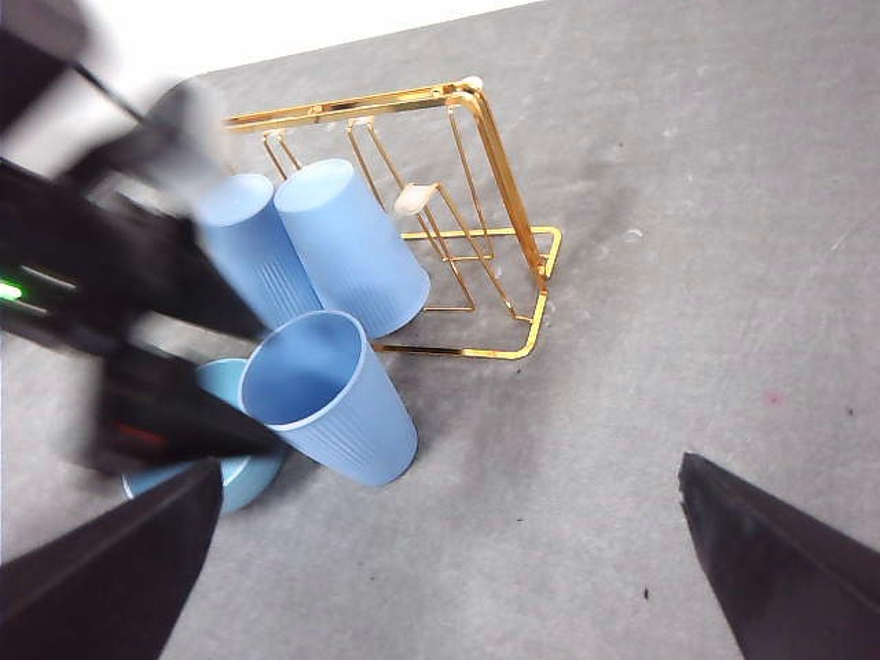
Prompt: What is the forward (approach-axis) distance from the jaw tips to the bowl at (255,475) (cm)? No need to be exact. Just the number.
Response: 24

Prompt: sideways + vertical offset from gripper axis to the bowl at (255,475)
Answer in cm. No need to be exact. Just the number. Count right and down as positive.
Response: [-13, 17]

